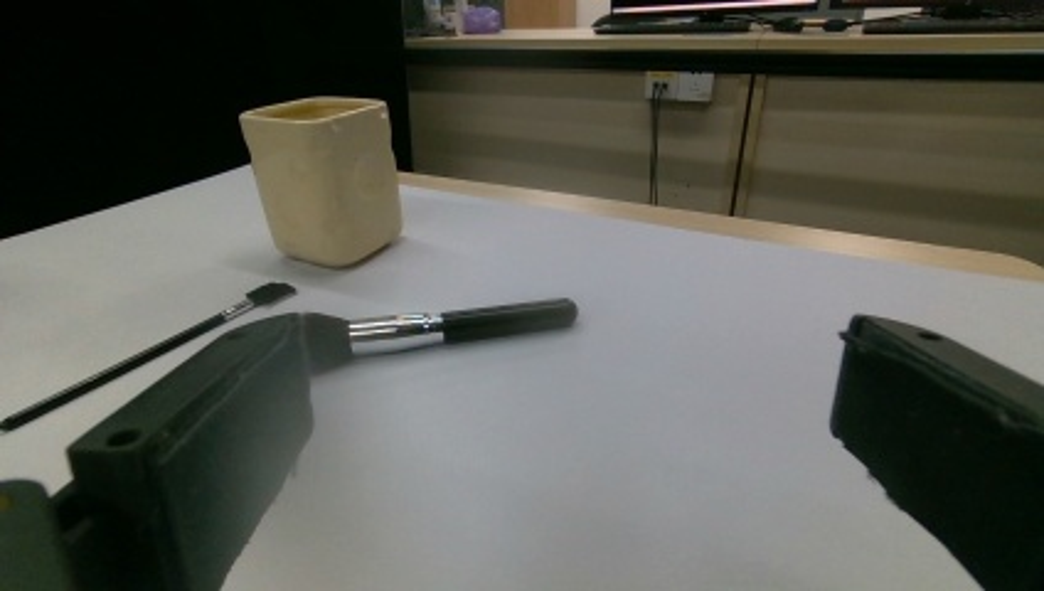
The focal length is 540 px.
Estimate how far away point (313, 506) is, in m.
0.213
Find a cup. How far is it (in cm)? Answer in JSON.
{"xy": [316, 139], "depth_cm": 34.6}
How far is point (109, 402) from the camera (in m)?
0.272
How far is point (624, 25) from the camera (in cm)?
160.9
